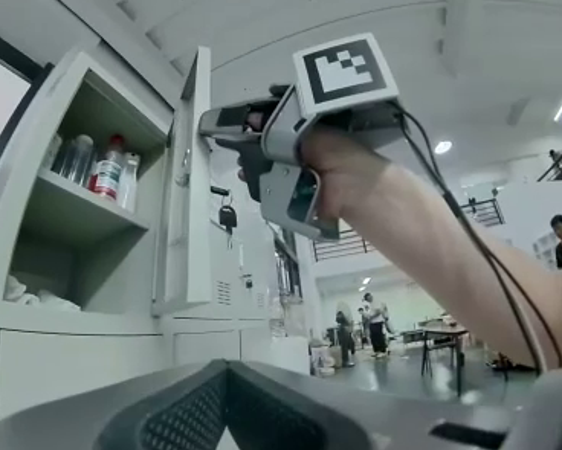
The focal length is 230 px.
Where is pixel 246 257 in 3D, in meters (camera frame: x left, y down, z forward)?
(0.120, 0.114, 0.815)

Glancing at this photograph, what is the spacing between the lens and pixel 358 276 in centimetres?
692.3

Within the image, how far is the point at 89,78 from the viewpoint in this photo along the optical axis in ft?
1.018

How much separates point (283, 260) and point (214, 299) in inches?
166.74

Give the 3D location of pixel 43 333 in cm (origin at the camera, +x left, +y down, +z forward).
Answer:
(26.1, 12.1, 15.6)

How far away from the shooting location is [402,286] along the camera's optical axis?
660.6cm

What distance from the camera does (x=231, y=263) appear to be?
68.9 centimetres

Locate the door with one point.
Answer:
(182,209)

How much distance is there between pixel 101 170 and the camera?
16.09 inches

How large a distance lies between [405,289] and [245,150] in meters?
7.584

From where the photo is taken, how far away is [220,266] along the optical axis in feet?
2.024

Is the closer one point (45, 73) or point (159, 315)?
point (159, 315)

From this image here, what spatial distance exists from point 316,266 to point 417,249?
697.4cm

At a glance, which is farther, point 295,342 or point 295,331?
point 295,331

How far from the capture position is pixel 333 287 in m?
6.991

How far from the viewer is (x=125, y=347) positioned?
263mm

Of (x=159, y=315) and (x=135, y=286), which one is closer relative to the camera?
(x=159, y=315)

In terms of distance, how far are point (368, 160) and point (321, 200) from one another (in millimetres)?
49
